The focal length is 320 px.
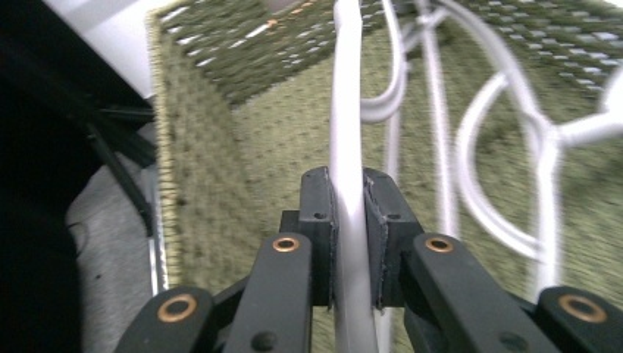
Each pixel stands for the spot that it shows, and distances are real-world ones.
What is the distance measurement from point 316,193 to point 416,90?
0.711 feet

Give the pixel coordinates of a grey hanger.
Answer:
(348,140)

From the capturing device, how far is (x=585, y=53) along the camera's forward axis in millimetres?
205

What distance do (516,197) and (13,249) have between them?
1128mm

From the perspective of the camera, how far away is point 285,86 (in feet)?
1.09

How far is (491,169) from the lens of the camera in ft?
0.72

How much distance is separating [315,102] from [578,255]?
0.23 metres

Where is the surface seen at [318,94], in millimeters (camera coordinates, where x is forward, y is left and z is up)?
(309, -6, 79)

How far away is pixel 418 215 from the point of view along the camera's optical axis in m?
0.22

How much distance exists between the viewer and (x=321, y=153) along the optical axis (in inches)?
10.82

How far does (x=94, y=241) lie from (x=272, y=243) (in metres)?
1.32

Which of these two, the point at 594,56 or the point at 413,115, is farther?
the point at 413,115

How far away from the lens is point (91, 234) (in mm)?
1151

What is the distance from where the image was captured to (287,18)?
0.970 feet

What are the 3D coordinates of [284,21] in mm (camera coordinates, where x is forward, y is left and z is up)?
(296, 26, 145)

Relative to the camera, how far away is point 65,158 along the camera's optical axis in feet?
3.52

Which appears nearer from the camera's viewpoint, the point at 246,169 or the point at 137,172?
the point at 246,169
